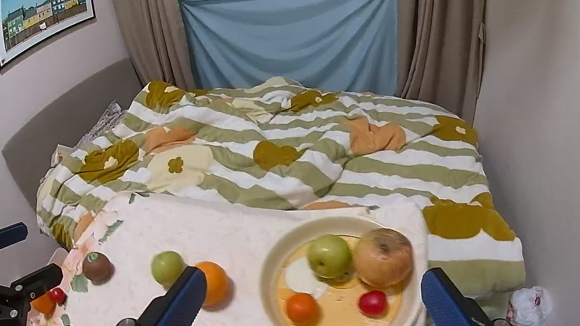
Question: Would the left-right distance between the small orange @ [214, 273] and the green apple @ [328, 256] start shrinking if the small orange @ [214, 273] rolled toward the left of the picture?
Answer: no

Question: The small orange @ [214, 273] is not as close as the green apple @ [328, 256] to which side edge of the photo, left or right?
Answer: right

